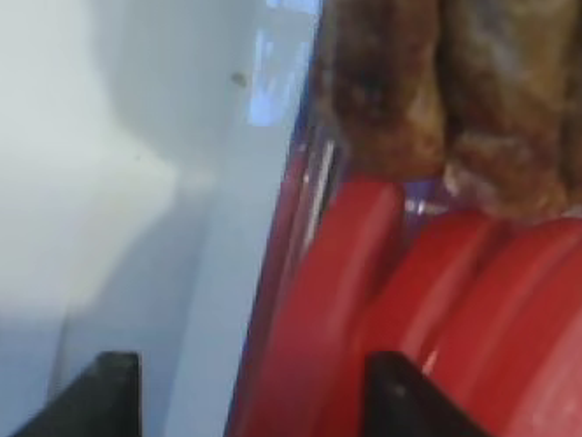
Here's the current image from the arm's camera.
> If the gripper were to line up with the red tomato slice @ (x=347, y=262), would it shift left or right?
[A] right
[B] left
[A]
